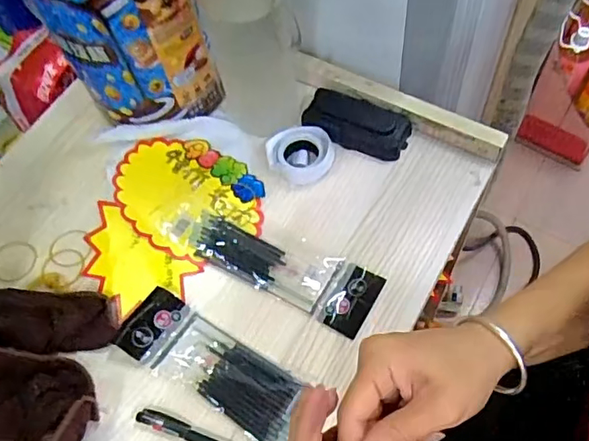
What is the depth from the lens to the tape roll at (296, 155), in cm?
53.5
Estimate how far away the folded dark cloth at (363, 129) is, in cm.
54.9
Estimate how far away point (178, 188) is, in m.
0.519
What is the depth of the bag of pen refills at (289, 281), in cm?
49.6
